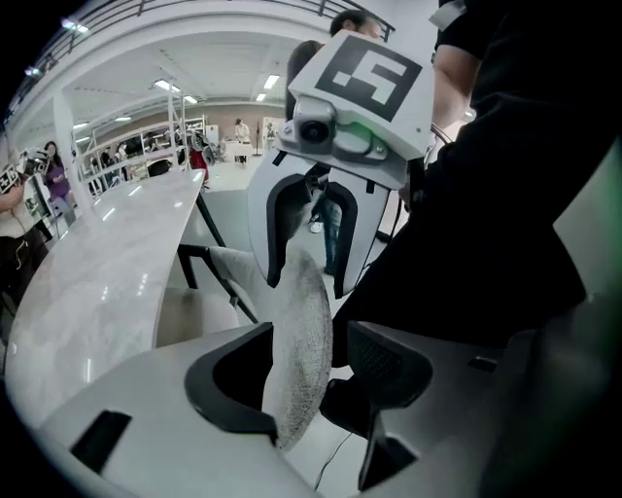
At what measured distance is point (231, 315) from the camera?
1.434 ft

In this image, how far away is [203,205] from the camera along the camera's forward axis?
643 millimetres

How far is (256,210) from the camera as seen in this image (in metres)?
0.126

